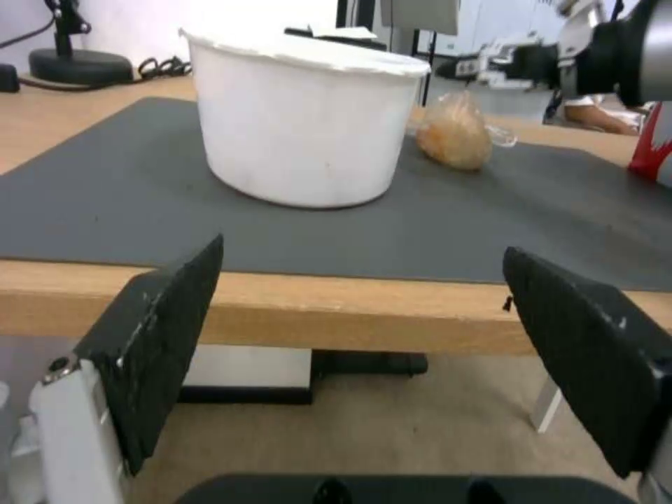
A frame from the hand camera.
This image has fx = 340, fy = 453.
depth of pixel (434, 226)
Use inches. 12.6
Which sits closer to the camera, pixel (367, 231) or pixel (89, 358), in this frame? pixel (89, 358)
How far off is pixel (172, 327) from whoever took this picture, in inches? 3.7
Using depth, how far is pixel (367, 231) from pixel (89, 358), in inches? 9.4
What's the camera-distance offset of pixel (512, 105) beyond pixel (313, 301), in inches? 106.5
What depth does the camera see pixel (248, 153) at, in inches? 10.8
